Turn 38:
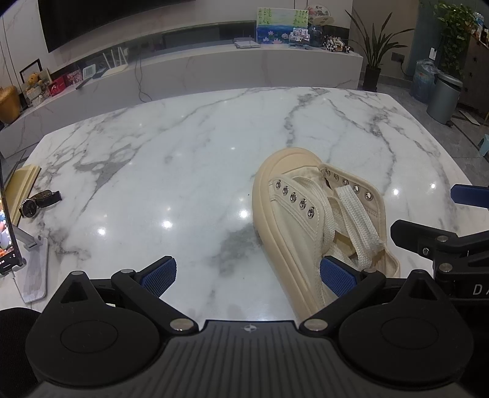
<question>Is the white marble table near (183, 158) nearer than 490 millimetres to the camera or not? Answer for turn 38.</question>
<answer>Yes</answer>
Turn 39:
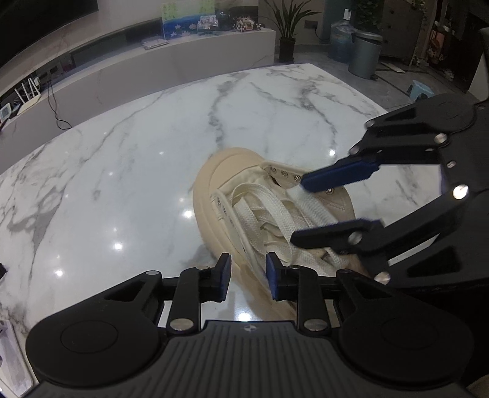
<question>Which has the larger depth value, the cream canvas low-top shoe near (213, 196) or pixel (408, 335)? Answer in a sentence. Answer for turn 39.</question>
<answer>The farther one is the cream canvas low-top shoe near (213, 196).</answer>
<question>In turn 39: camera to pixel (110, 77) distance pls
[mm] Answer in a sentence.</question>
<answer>I'd estimate 1033 millimetres.</answer>
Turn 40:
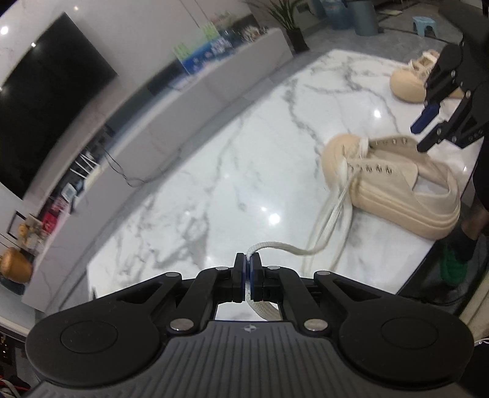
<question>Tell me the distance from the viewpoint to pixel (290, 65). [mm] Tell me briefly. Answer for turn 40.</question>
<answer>Maybe 1551 millimetres.</answer>
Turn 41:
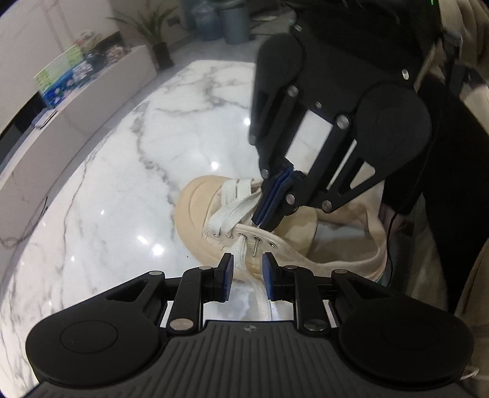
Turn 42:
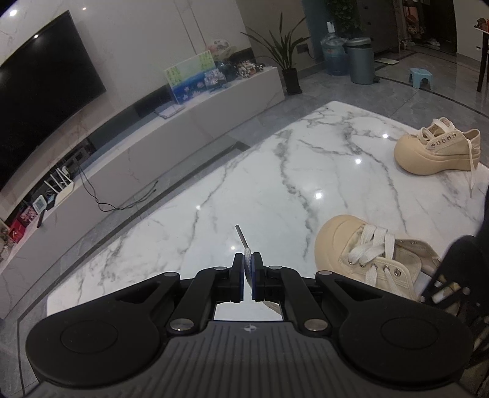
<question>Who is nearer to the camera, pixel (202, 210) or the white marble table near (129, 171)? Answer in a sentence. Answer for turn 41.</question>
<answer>Pixel (202, 210) is nearer the lens.</answer>
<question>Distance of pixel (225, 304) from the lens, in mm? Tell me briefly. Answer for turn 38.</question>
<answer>221 millimetres.</answer>
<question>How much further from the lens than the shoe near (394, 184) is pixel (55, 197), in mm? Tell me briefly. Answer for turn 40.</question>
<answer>Roughly 1116 millimetres.</answer>
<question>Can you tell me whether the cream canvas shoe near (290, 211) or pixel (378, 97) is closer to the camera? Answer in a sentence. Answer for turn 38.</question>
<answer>The cream canvas shoe near (290, 211) is closer to the camera.</answer>
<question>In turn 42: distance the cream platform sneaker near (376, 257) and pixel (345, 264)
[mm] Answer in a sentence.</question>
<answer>It comes to 46 millimetres.</answer>
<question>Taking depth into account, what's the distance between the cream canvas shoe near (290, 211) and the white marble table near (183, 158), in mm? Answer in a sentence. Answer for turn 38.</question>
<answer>It comes to 229 millimetres.</answer>
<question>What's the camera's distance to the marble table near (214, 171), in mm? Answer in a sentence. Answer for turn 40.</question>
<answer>The camera is 541 millimetres from the marble table near (214, 171).</answer>
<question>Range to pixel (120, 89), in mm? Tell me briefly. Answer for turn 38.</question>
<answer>Approximately 1242 millimetres.</answer>
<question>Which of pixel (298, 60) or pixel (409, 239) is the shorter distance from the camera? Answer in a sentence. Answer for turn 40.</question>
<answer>It looks like pixel (409, 239) is nearer.</answer>
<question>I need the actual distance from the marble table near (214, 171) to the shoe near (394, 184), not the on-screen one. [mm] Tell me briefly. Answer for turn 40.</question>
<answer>Estimated: 402 millimetres.</answer>
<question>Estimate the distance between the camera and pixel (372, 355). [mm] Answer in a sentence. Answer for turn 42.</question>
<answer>I'd estimate 39 millimetres.</answer>
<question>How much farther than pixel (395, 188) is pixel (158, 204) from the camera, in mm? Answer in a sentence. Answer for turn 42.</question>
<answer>I'd say 905 millimetres.</answer>
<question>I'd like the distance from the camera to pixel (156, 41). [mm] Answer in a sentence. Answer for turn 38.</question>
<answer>That's 1241 millimetres.</answer>
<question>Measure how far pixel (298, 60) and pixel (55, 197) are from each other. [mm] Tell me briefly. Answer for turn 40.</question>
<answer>~2263 millimetres</answer>
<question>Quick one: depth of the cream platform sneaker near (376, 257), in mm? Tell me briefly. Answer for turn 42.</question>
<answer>Maybe 233 millimetres.</answer>
